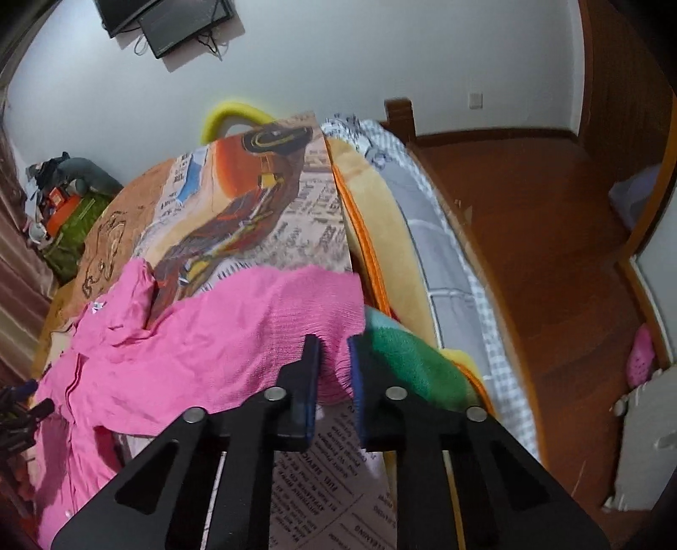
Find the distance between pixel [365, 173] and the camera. 31.9 centimeters from the camera.
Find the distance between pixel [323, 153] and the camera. 36.8 centimeters from the camera.
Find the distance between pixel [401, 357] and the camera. 14.2 centimeters from the camera.
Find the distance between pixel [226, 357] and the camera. 13.3 centimeters from the camera.
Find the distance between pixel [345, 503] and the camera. 8.3 centimeters from the camera.
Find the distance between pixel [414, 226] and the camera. 26.1 centimeters from the camera.
